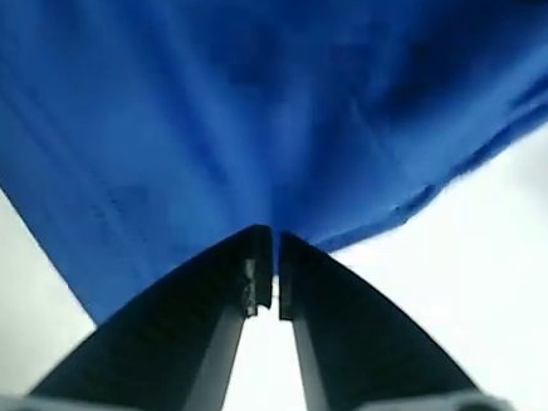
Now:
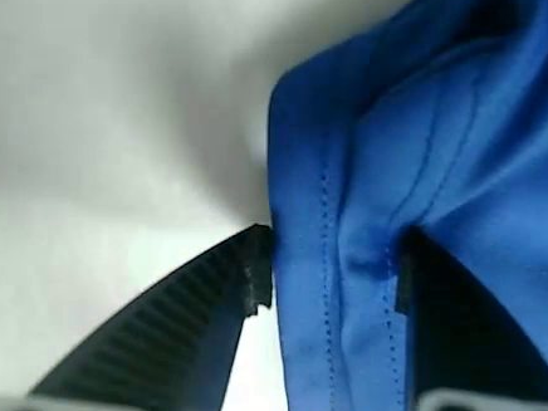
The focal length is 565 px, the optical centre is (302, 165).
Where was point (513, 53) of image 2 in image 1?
[83, 6]
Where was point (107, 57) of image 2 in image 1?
out of view
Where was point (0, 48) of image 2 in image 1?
out of view
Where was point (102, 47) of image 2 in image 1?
out of view
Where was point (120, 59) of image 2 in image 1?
out of view
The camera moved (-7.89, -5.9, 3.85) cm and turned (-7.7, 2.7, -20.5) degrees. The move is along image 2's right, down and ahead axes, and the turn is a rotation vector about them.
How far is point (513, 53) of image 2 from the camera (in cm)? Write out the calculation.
In image 1: (83, 6)
Lens distortion: small
Corrected for the turn = (83, 6) rotated by (7.7, -2.7, 20.5) degrees = (128, -160)
Shift in x = 128 − 513 = -385 px
Pixels from centre = 128 − 302 = -174 px
Depth = (focal length × move right − pixels from centre × move ahead) ÷ shift = (565 × (-7.89) − (-174) × 3.85) ÷ (-385) = (-4457.85 − (-669.9)) ÷ (-385) = -3787.95 ÷ (-385) = 9.8 cm
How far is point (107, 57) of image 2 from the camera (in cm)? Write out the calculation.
In image 1: out of view, so can't triangulate
Depth by eye ≈ 10.7 cm
